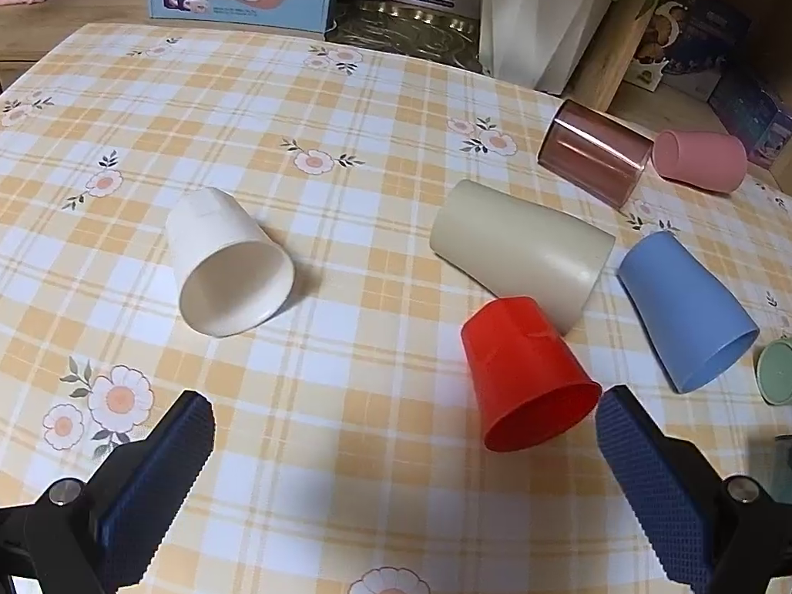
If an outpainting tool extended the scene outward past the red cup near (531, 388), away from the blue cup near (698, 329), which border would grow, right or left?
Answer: Left.
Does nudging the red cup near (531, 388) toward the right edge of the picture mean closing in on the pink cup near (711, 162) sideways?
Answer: Yes.
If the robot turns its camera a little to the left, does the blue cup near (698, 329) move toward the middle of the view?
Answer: No.
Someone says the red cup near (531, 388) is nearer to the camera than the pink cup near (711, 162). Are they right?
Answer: Yes.
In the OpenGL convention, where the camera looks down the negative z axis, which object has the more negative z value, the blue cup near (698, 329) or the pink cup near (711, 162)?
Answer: The pink cup.
